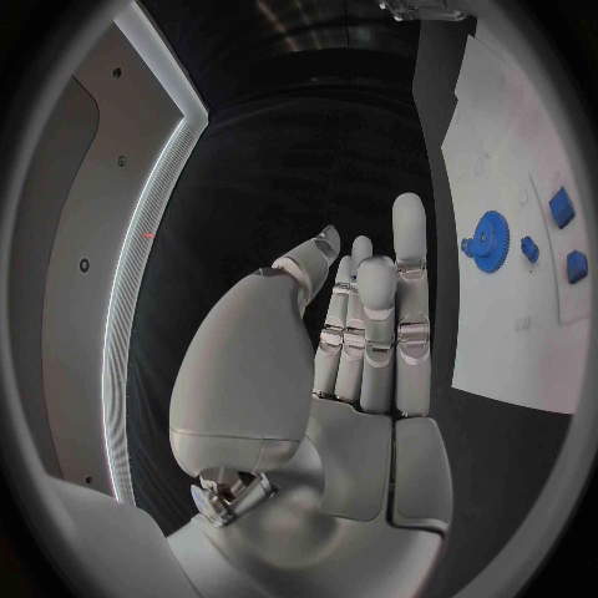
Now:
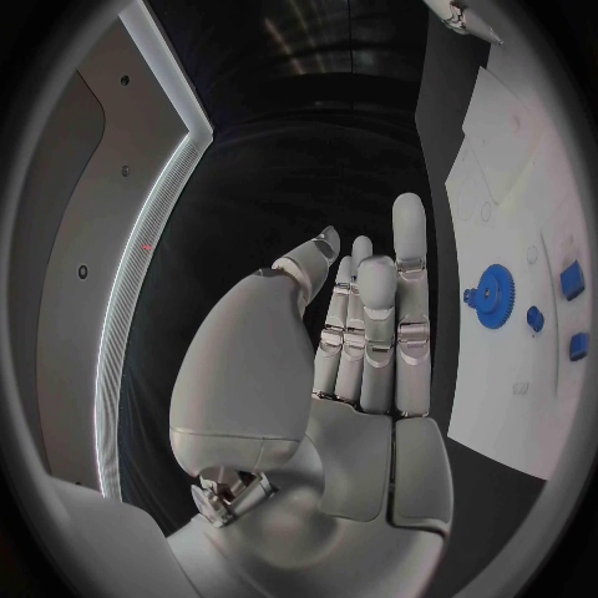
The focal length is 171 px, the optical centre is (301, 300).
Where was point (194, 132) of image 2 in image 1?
[190, 116]
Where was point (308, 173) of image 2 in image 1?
[306, 147]
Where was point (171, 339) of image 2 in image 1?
[175, 320]
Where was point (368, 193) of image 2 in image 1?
[366, 164]
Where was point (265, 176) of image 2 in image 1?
[264, 153]
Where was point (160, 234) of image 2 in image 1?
[159, 221]
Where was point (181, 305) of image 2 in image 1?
[184, 286]
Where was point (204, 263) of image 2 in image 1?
[206, 242]
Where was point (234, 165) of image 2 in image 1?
[232, 145]
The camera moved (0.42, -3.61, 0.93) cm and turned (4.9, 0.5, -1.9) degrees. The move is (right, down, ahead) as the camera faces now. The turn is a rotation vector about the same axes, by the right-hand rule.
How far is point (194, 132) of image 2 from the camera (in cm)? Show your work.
Match in image 1: (190, 116)
Lens distortion: too large to triangulate
Depth ≈ 105.8 cm
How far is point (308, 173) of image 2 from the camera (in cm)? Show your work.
Match in image 1: (306, 147)
Lens distortion: too large to triangulate
Depth ≈ 68.5 cm
